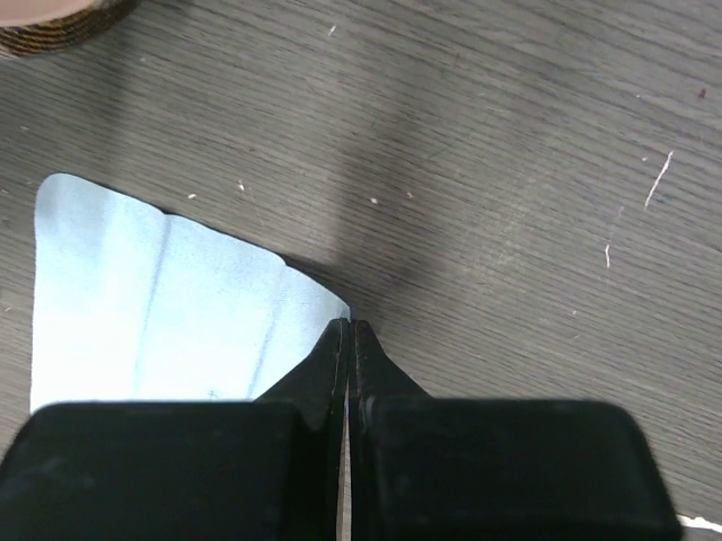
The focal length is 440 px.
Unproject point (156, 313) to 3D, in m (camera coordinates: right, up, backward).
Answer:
(-0.079, -0.015, -0.174)

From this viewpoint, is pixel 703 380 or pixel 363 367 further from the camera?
pixel 703 380

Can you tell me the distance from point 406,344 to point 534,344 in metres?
0.05

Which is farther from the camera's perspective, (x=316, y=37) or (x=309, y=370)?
(x=316, y=37)

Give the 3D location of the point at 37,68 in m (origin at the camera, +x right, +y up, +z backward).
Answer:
(-0.102, 0.067, -0.141)

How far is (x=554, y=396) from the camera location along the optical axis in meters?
0.17

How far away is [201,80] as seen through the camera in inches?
5.37

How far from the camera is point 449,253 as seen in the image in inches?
5.86

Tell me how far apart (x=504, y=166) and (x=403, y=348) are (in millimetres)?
74

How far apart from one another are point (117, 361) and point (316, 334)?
0.09m

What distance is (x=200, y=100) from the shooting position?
0.456 feet

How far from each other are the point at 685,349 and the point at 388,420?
16.4 centimetres

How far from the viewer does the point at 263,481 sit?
0.03 meters

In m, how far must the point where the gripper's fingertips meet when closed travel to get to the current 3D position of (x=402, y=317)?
0.02

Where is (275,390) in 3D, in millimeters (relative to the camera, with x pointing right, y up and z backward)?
(-16, -23, -87)

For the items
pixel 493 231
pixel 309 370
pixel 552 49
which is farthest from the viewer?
pixel 493 231

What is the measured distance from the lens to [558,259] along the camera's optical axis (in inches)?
5.71

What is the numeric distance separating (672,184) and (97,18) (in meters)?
0.16

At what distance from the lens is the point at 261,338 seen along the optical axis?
0.566 ft

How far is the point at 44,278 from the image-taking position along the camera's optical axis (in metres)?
0.17

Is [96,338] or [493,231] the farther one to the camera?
[96,338]

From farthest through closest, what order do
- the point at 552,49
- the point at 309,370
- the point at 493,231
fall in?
the point at 493,231
the point at 552,49
the point at 309,370

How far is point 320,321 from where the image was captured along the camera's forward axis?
0.17 metres

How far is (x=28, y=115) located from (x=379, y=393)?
0.499 feet

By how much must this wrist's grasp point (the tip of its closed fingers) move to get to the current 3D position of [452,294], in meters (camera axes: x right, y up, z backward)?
(0.036, 0.011, -0.006)

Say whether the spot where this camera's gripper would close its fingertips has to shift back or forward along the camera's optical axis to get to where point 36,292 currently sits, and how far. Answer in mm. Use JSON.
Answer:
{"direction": "forward", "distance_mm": 28}

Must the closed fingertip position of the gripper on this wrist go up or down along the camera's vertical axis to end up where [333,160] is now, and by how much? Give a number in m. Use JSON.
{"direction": "up", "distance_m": 0.055}
